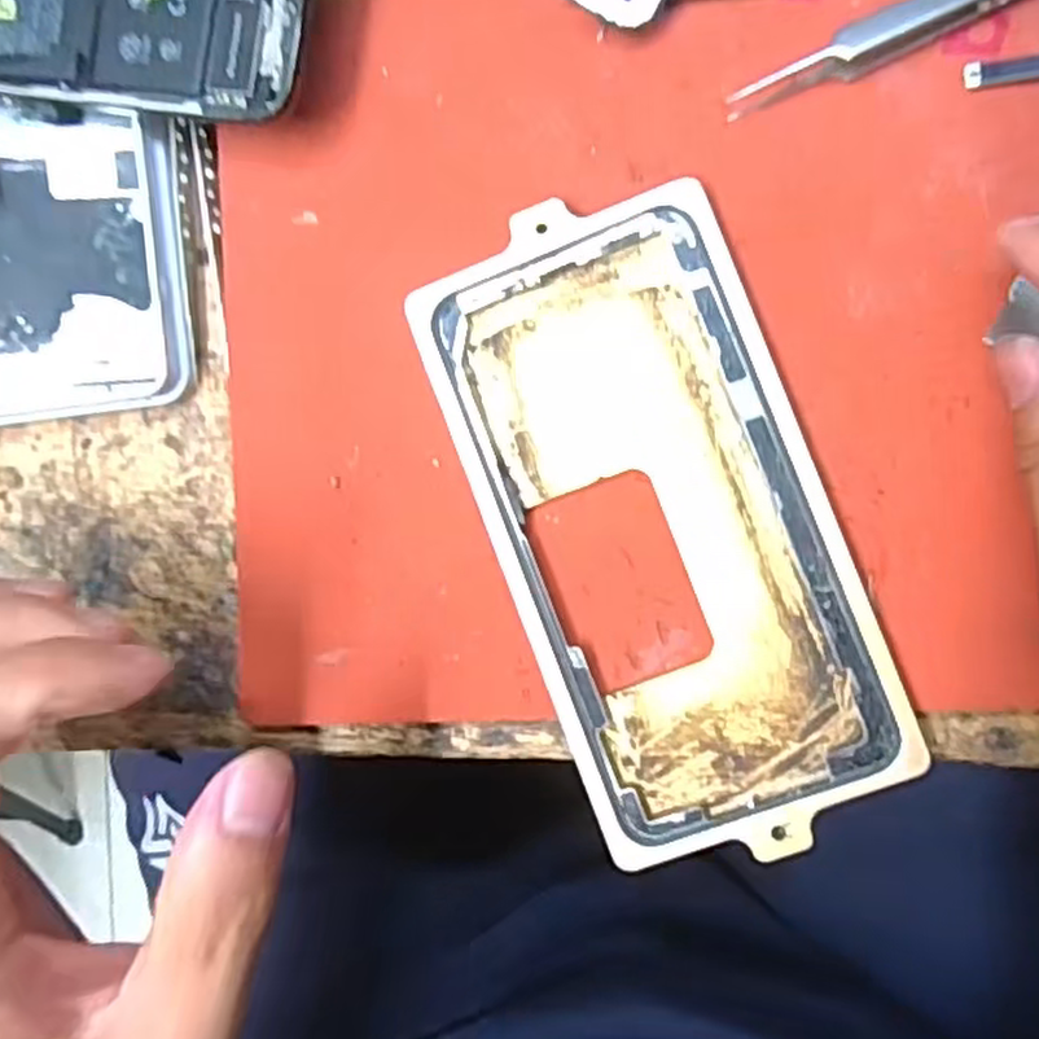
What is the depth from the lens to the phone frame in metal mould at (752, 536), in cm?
23.6
